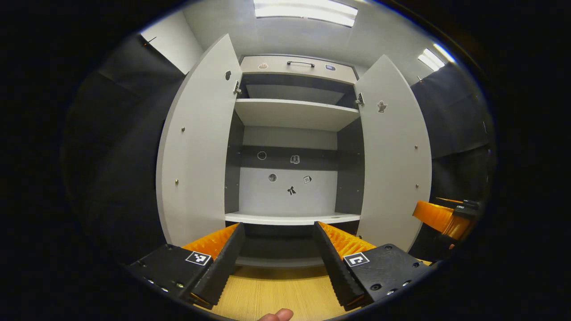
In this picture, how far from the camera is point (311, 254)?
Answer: 484 mm
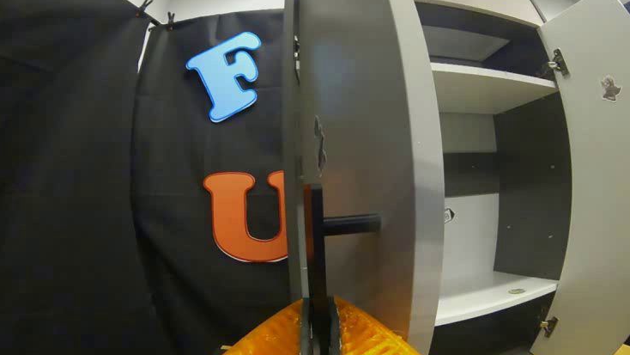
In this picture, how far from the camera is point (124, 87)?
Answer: 649 mm
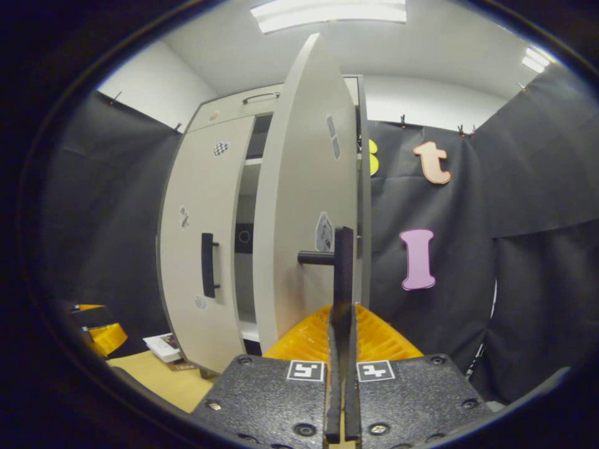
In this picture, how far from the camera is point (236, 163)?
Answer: 406 mm
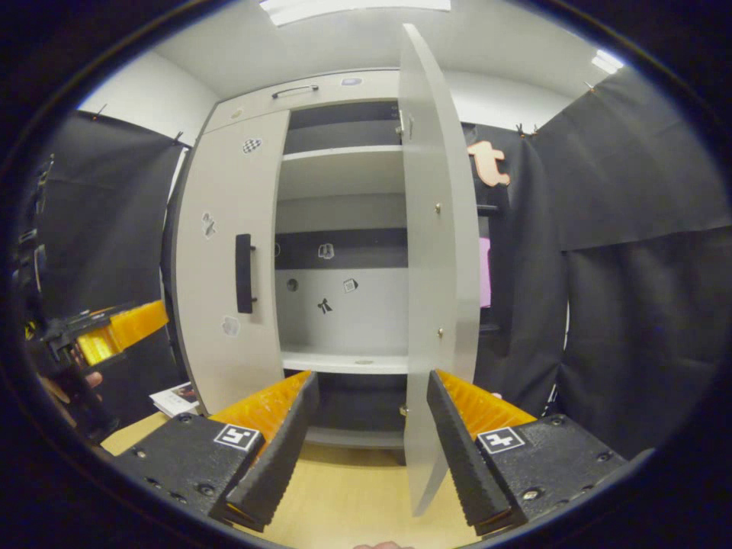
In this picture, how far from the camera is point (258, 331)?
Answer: 399 mm
